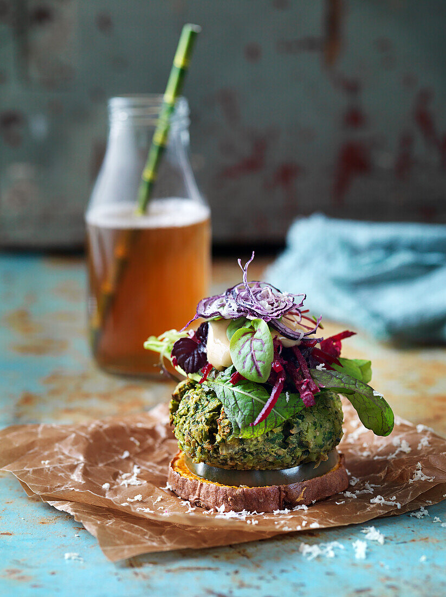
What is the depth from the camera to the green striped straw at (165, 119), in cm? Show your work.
Edges: (193, 24), (136, 214)
Actual span across the line of sight ≈ 10.1 cm
Span in the image = sqrt((193 - 136)^2 + (214 - 24)^2) = 198 px
Focal length ≈ 1220 px
Distance from the camera = focal length * actual span / span in the image = 1220 * 10.1 / 198 = 62.2 cm
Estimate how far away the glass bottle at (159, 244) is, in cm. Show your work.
Edges: (143, 94), (152, 376)
Actual span across the line of sight ≈ 14.7 cm
Span in the image = sqrt((152 - 143)^2 + (376 - 94)^2) = 282 px
Distance from the camera = focal length * actual span / span in the image = 1220 * 14.7 / 282 = 63.6 cm
